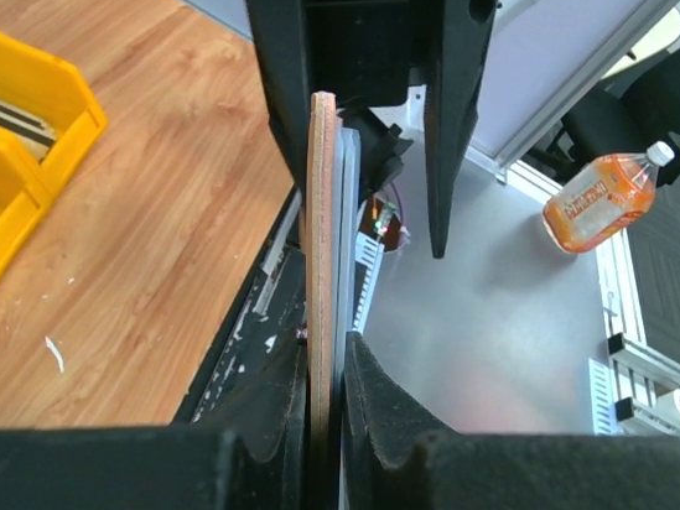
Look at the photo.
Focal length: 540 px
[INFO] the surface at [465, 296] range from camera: 70.4 centimetres
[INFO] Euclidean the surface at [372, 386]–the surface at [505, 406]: 58.4 centimetres
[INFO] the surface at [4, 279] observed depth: 44.7 centimetres
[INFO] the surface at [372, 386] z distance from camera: 9.6 centimetres
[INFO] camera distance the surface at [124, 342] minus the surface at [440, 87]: 29.2 centimetres
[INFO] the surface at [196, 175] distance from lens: 60.7 centimetres
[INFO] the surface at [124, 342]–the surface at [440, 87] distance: 38.9 centimetres
